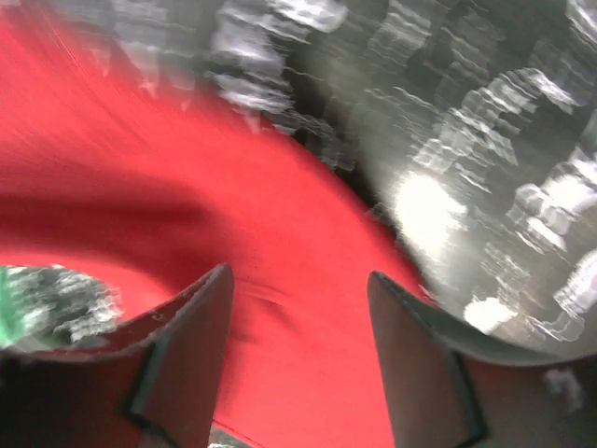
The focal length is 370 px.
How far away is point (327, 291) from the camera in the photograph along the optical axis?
28.0cm

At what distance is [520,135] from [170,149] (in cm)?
22.3

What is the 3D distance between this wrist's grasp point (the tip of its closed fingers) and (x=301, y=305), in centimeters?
14.9

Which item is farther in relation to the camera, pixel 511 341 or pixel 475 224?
pixel 511 341

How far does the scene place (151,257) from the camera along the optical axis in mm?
298

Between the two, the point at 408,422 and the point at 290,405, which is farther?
the point at 290,405

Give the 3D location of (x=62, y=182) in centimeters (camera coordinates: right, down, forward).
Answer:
(-18.4, -3.5, 27.8)

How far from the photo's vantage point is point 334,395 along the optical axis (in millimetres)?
311

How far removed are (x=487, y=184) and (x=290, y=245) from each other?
139mm

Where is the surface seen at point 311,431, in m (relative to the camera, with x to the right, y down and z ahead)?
(0.008, 0.186, 0.332)

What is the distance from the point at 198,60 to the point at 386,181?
156mm

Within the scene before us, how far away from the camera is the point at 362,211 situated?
0.253 meters

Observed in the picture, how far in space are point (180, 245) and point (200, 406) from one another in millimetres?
214

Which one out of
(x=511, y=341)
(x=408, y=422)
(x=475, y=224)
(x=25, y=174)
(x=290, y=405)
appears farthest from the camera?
(x=290, y=405)

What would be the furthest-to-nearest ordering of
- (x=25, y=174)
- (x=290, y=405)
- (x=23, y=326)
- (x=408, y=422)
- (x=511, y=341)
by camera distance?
(x=23, y=326) → (x=290, y=405) → (x=25, y=174) → (x=511, y=341) → (x=408, y=422)

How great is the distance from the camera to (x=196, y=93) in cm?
25.6

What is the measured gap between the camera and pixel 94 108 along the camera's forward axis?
9.98 inches

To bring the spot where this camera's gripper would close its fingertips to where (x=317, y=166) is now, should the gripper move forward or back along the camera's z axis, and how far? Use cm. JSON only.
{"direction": "forward", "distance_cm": 9.7}

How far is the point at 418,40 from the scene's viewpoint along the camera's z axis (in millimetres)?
203

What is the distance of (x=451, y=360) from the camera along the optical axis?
6.3cm

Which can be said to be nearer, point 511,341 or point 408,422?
point 408,422

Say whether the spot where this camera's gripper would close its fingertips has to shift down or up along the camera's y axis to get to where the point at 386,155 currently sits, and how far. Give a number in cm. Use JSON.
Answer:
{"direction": "up", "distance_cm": 6.6}

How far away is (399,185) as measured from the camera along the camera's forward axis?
9.40 inches

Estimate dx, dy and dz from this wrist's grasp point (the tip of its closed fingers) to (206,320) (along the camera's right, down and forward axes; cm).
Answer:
(-2.6, 0.7, -4.4)

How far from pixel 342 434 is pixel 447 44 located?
12.32 inches

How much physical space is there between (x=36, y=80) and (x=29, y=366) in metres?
0.283

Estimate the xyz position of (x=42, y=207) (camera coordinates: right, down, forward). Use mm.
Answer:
(-205, -16, 286)
